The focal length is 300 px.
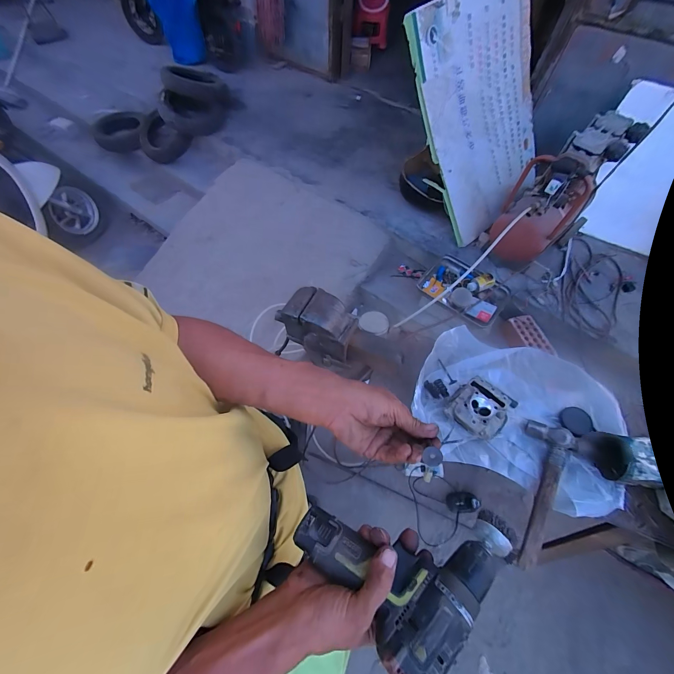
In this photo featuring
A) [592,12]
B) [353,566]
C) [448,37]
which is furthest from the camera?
[592,12]

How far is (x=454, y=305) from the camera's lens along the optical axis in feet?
4.163

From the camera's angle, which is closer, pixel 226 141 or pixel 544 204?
pixel 544 204

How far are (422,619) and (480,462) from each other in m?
0.477

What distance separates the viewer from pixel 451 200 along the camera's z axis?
1.349 meters

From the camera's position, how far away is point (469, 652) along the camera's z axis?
3.245 ft

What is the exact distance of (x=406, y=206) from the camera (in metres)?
1.533

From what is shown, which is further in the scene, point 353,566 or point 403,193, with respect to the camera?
point 403,193

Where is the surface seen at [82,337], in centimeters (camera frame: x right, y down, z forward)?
(-17.8, 0.1, 21.0)

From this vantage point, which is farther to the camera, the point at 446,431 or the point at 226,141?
the point at 226,141

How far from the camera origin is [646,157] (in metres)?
1.352

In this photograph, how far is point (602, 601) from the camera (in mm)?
980

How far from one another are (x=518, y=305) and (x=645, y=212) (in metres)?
0.848

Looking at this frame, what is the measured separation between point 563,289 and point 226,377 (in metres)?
1.496

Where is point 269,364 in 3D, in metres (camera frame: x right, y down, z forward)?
(-0.084, 0.034, 0.370)

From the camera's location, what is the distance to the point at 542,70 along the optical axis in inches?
60.40

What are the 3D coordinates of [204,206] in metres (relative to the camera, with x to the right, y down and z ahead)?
(-0.768, -0.757, 1.735)

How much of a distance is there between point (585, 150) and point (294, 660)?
150.1 centimetres

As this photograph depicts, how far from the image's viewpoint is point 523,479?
0.669 metres

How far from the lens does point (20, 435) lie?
5.82 inches

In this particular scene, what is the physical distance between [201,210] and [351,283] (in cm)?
100.6

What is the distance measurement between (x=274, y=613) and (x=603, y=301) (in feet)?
5.254

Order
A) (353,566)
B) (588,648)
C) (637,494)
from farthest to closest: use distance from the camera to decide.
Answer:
(588,648) → (637,494) → (353,566)
